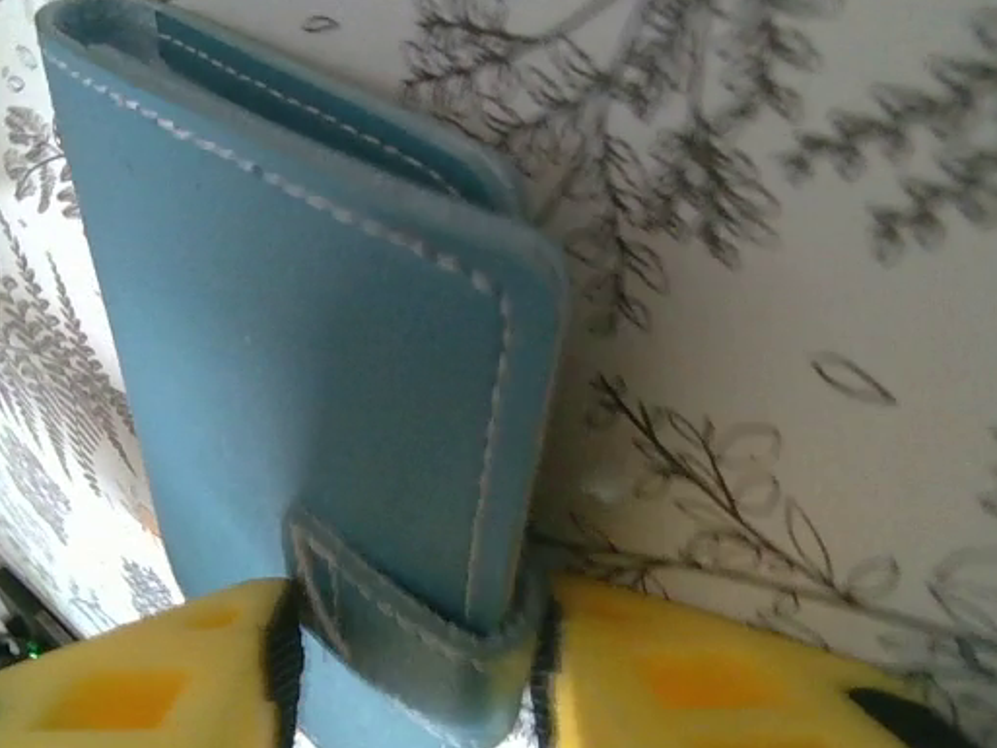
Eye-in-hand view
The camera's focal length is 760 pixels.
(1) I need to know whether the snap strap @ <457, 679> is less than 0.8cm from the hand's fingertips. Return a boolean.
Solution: False
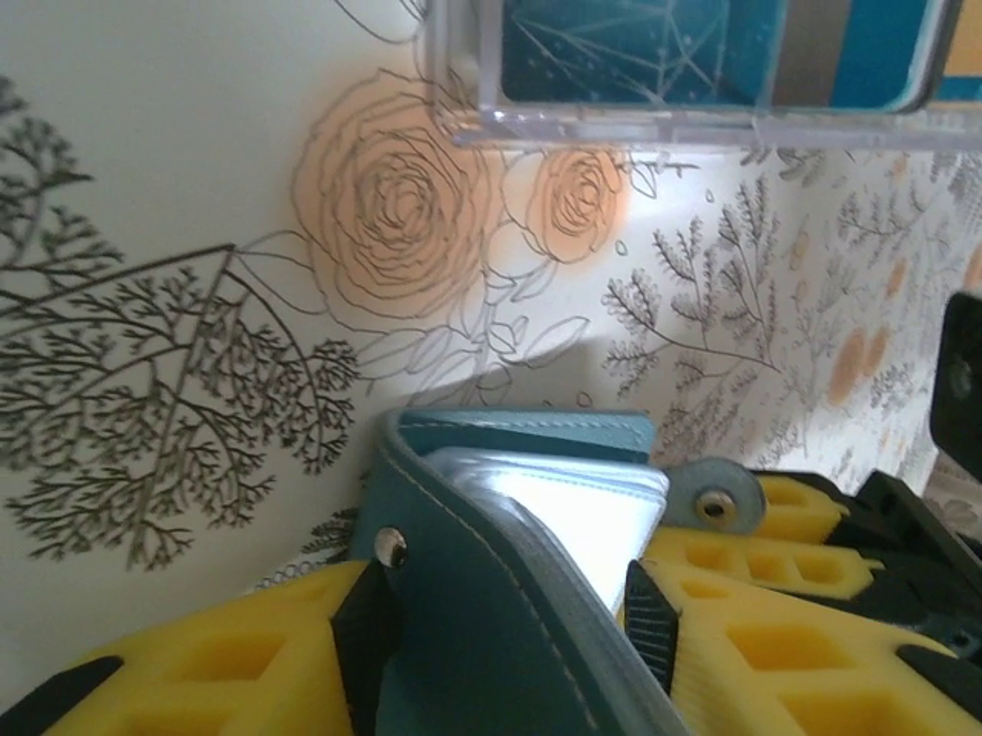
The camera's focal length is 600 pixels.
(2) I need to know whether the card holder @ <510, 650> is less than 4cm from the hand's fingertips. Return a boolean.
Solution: True
